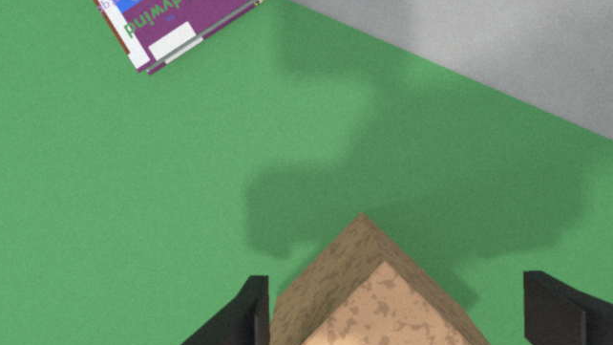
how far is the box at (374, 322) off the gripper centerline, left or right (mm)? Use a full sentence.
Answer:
In the left-right direction, the box at (374, 322) is displaced from the claw by 9mm left.
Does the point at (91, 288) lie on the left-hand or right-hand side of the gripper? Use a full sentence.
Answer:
For alignment with the point at (91, 288), the direction of travel is left.
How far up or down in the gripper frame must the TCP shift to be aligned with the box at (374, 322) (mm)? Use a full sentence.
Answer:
In the end effector frame, the vertical misalignment between the approach axis and the box at (374, 322) is 1mm down.
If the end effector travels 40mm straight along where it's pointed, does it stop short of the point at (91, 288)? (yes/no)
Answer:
Yes.
